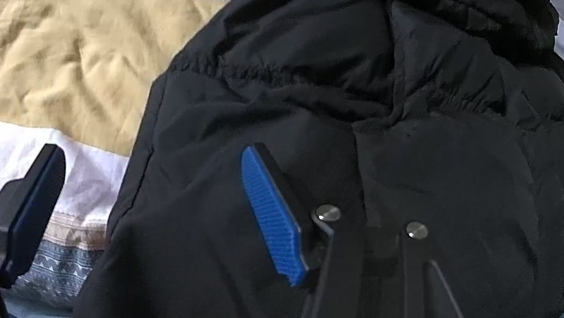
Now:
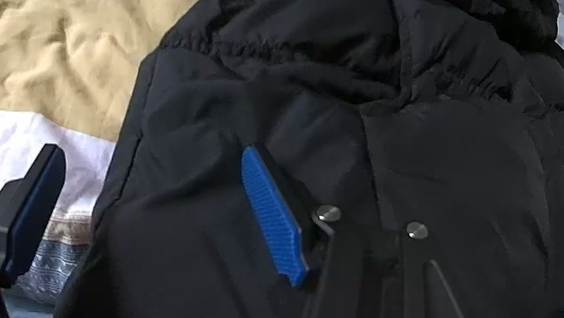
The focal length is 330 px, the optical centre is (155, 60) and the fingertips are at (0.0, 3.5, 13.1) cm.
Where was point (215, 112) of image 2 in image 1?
[220, 131]
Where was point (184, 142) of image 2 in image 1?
[191, 158]
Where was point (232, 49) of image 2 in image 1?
[236, 72]
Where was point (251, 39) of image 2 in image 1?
[254, 63]
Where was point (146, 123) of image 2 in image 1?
[157, 139]
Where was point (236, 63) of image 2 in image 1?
[240, 85]
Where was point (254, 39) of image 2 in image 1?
[257, 62]
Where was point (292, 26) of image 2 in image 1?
[292, 50]
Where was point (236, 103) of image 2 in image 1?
[239, 122]
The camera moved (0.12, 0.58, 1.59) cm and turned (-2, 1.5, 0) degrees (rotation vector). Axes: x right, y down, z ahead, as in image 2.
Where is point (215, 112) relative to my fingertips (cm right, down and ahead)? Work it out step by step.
In image 1: (220, 131)
Lens distortion: small
Corrected for the turn = (220, 131) rotated by (2, -1.5, 0) degrees = (211, 119)
Disparity in y = 119 - 112 = 7 px, too small to triangulate
Estimated depth ≈ 14.4 cm
Right of the camera = (x - centre x) · depth / focal length = (215 - 155) · 14.4 / 330 = 2.6 cm
Down from the camera = (y - centre y) · depth / focal length = (112 - 60) · 14.4 / 330 = 2.3 cm
Offset = (right, down, depth) - fingertips = (2.6, 2.3, 14.4) - (0.0, 3.5, 13.1) = (2.6, -1.2, 1.3) cm
Is that point where the fingertips would close? no
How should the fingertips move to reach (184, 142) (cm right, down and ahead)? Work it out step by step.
In image 1: (191, 158)
Lens distortion: small
Corrected for the turn = (191, 158) rotated by (2, -1.5, 0) degrees = (182, 145)
Disparity in y = 145 - 142 = 3 px, too small to triangulate
Estimated depth ≈ 13.7 cm
Right of the camera = (x - centre x) · depth / focal length = (184 - 155) · 13.7 / 330 = 1.2 cm
Down from the camera = (y - centre y) · depth / focal length = (142 - 60) · 13.7 / 330 = 3.4 cm
Offset = (right, down, depth) - fingertips = (1.2, 3.4, 13.7) - (0.0, 3.5, 13.1) = (1.2, -0.1, 0.6) cm
Is that point where the fingertips would close? maybe
